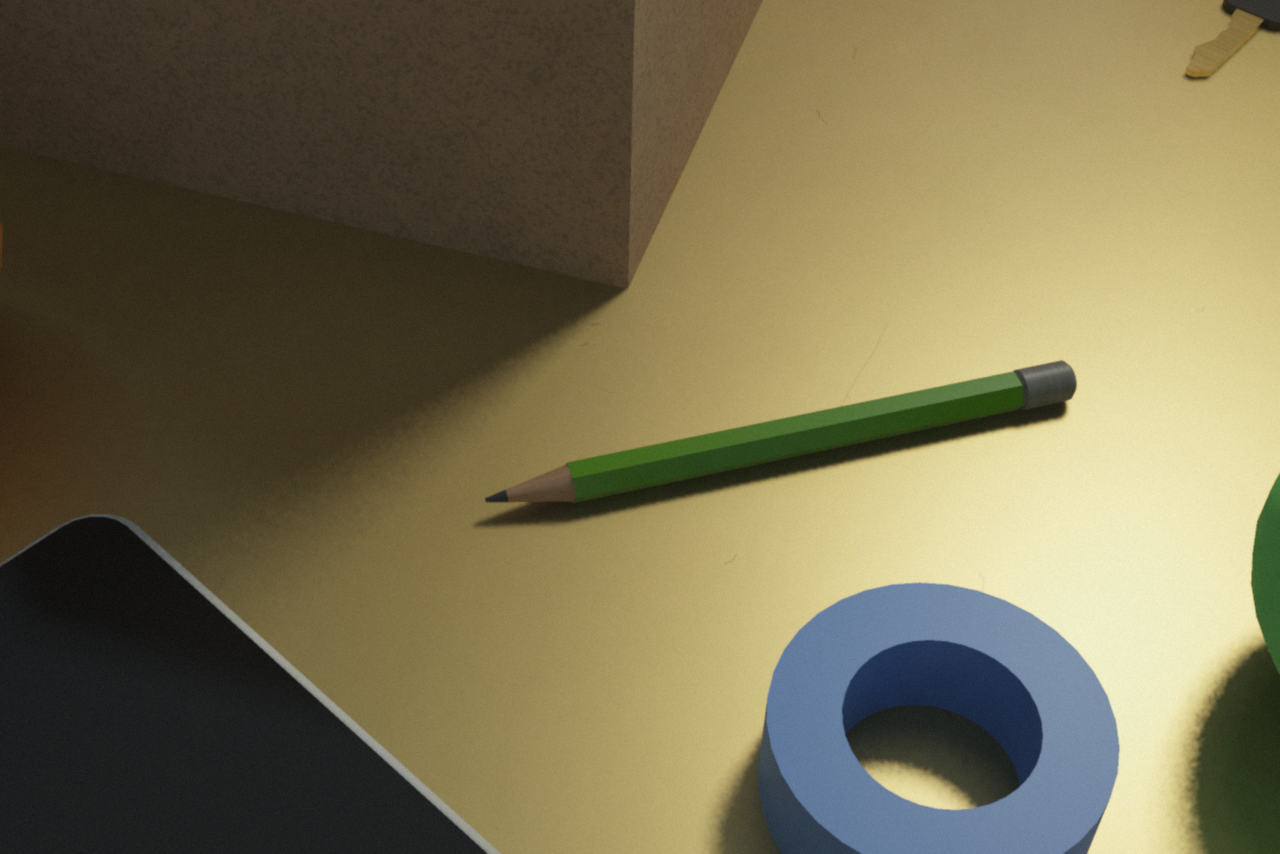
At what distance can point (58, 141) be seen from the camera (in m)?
0.40

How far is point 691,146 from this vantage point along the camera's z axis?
40.6cm

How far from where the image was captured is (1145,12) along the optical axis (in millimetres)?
452

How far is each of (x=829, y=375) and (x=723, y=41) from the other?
0.10 m

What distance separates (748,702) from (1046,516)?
0.07 metres

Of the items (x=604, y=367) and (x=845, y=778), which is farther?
(x=604, y=367)

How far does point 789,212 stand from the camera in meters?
0.39

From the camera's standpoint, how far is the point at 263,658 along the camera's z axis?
0.30 metres

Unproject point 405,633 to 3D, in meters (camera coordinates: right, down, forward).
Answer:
(-0.042, 0.037, 0.313)

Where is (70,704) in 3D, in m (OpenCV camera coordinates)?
(-0.095, 0.046, 0.291)

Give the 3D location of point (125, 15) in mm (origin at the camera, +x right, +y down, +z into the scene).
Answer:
(-107, -85, 364)

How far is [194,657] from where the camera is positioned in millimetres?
298

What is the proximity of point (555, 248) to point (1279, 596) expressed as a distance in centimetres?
16.6

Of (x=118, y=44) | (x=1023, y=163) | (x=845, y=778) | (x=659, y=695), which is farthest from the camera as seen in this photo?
(x=1023, y=163)

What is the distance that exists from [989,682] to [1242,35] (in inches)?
8.87

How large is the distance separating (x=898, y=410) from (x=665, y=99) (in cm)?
8.4

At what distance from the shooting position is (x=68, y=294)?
371 mm

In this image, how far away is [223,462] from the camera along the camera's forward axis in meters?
0.34

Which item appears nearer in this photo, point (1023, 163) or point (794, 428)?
point (794, 428)

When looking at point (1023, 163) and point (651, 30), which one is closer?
point (651, 30)

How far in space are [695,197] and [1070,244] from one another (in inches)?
3.31

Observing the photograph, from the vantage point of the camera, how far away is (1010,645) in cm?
29.1

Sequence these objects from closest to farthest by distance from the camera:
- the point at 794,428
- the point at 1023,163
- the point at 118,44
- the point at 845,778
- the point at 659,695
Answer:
1. the point at 845,778
2. the point at 659,695
3. the point at 794,428
4. the point at 118,44
5. the point at 1023,163
